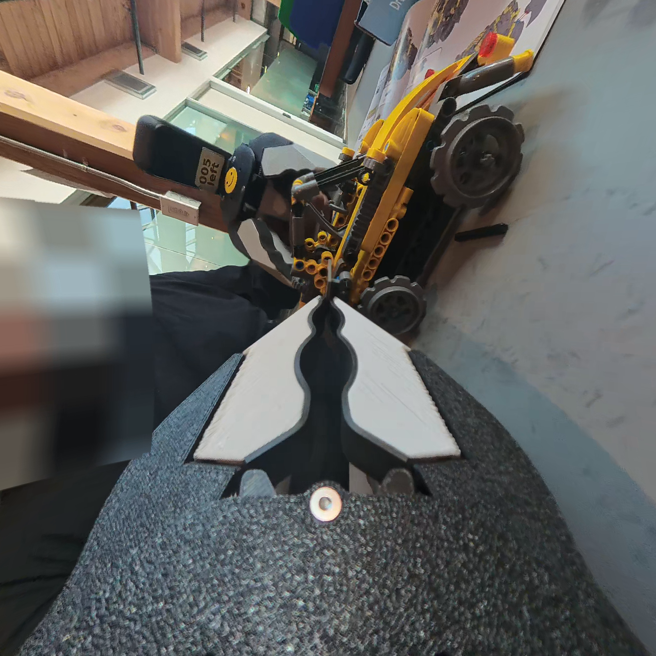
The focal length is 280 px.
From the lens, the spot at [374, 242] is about 150 mm away.
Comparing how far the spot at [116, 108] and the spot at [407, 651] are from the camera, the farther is the spot at [116, 108].
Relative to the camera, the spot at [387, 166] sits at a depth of 139 mm.
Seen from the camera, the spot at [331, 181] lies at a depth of 155 mm.
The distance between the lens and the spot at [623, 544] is 66 mm.
